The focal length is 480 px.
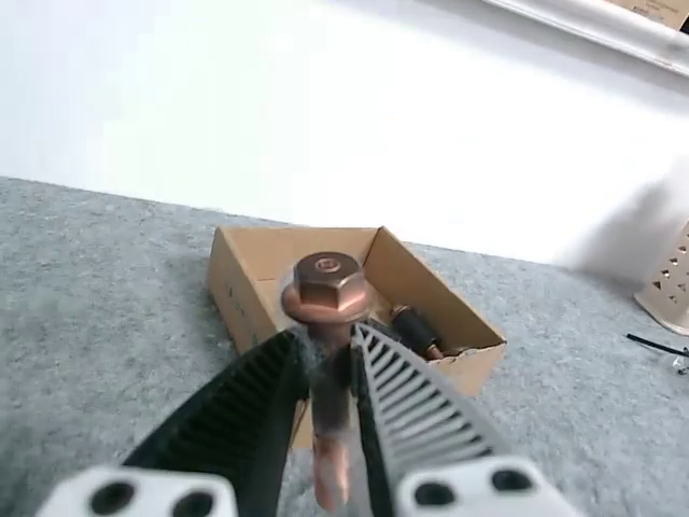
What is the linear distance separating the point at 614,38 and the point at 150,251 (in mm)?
436

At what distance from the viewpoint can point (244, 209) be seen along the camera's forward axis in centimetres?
47.3

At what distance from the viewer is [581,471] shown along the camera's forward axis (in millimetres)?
306

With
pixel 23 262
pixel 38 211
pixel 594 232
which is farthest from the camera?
pixel 594 232

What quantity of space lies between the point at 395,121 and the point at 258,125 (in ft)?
0.415

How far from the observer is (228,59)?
39.7 cm

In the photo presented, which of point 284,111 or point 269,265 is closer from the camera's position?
point 269,265

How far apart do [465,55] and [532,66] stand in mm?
69

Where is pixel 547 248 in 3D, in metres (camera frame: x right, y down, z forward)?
(0.240, -0.013, 0.578)

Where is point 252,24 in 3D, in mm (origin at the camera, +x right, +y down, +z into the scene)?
(-74, -186, 387)

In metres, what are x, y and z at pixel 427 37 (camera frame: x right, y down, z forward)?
(0.071, -0.191, 0.420)

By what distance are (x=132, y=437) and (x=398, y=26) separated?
0.364m

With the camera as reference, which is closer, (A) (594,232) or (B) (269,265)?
(B) (269,265)

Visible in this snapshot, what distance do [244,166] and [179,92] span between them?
83 mm

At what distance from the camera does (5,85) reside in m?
0.373

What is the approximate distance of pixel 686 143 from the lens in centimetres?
53.5

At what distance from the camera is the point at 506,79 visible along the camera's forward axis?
1.492 feet

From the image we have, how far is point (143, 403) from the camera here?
25.6 centimetres

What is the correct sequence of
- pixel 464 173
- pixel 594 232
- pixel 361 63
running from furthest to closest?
pixel 594 232
pixel 464 173
pixel 361 63

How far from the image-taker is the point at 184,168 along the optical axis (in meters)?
0.438

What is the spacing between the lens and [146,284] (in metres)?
0.341

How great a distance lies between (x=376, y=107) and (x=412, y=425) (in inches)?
15.37
